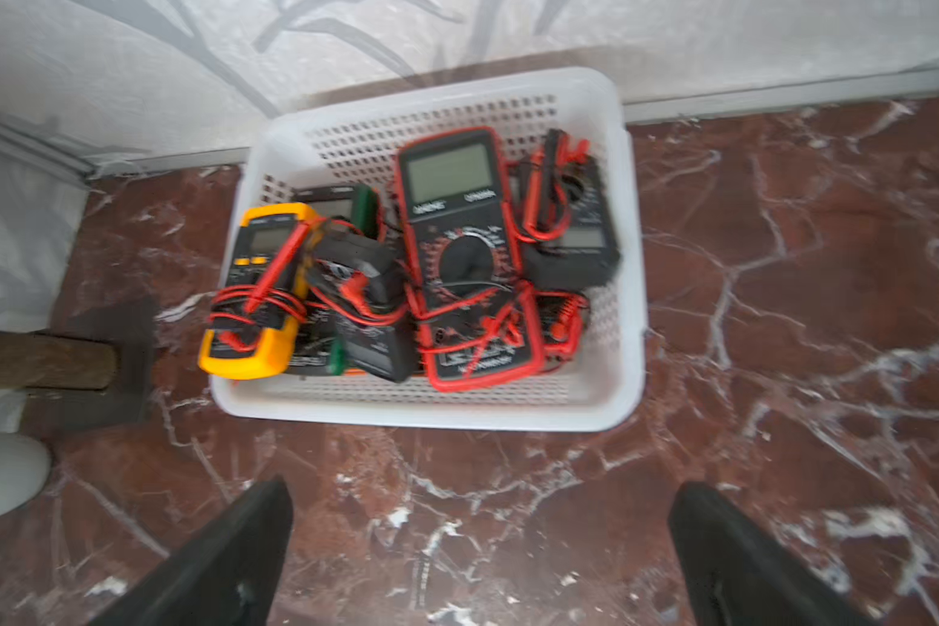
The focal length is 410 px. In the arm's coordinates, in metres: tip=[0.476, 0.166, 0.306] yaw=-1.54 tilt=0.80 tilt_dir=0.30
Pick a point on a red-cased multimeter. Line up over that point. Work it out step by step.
Red-cased multimeter: pixel (481, 334)
Where the gripper would land: (554, 435)
Gap right in the picture ≈ -0.047 m
Gap up in the picture ≈ 0.061 m
Picture right, in the arm's axes = (cos(yaw), sin(yaw)) = (cos(-1.54), sin(-1.54)) = (0.031, -1.000)
Picture up, in the arm's axes = (-sin(yaw), cos(yaw)) = (1.000, 0.031)
Move = gap right × picture right + gap up × picture up = -0.047 × (0.031, -1.000) + 0.061 × (1.000, 0.031) = (0.060, 0.049) m
Target = tip + move = (0.476, 0.166) + (0.060, 0.049) = (0.536, 0.215) m
Distance to move = √(0.060² + 0.049²) = 0.077 m
Lined up to begin with (within 0.02 m)? 0.077 ≥ 0.02, so no
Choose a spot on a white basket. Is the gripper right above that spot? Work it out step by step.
White basket: pixel (323, 145)
Where the gripper would land: (554, 435)
Gap right in the picture ≈ -0.226 m
Gap up in the picture ≈ 0.253 m
Picture right, in the arm's axes = (cos(yaw), sin(yaw)) = (cos(-1.54), sin(-1.54)) = (0.031, -1.000)
Picture up, in the arm's axes = (-sin(yaw), cos(yaw)) = (1.000, 0.031)
Move = gap right × picture right + gap up × picture up = -0.226 × (0.031, -1.000) + 0.253 × (1.000, 0.031) = (0.246, 0.234) m
Target = tip + move = (0.476, 0.166) + (0.246, 0.234) = (0.722, 0.400) m
Distance to move = √(0.246² + 0.234²) = 0.340 m
Lined up (within 0.02 m)? 0.340 ≥ 0.02, so no
